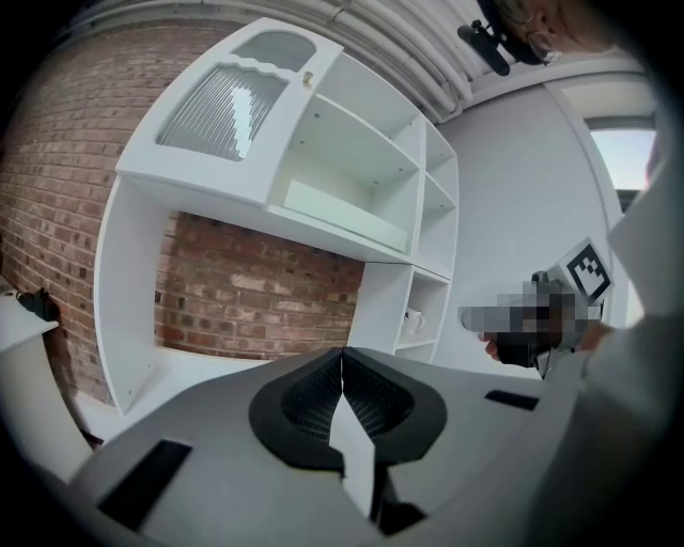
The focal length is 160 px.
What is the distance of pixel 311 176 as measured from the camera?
524 millimetres

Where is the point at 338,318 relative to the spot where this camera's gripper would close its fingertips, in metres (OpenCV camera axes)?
(-0.026, 0.161, 0.601)

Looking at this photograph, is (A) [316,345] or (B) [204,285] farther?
(A) [316,345]

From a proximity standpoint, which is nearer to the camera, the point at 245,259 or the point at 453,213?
the point at 245,259

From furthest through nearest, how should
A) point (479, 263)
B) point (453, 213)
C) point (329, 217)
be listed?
point (479, 263) → point (453, 213) → point (329, 217)

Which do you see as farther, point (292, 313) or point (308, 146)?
point (292, 313)

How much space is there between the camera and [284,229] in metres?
0.369

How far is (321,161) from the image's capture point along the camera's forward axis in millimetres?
527

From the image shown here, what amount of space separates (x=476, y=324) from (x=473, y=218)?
2.069 feet

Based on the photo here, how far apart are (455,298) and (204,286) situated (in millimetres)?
1210

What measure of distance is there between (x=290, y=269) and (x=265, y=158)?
0.409 meters

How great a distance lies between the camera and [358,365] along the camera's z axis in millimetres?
83

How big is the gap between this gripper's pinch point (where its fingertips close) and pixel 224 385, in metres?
0.083

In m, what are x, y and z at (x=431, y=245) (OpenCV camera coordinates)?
(0.410, -0.122, 0.684)

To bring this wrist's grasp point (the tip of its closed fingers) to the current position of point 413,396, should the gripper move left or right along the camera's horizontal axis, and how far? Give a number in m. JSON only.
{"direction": "right", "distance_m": 0.017}

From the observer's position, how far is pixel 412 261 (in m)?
0.448

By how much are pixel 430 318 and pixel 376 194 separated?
0.570 meters

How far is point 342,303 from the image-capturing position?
2.342 ft

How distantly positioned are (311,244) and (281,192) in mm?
200

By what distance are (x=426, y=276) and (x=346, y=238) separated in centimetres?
34.8

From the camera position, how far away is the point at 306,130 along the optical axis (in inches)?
15.17

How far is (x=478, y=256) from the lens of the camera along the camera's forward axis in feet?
2.519

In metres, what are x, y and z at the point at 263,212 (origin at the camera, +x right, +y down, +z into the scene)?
(-0.142, -0.107, 0.264)

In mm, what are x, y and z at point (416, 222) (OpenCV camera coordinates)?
(222, -147, 449)

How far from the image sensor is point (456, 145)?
919mm

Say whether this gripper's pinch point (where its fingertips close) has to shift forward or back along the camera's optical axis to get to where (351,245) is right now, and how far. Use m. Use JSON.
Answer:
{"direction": "forward", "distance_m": 0.286}

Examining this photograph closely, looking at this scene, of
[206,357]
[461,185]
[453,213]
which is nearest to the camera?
[206,357]
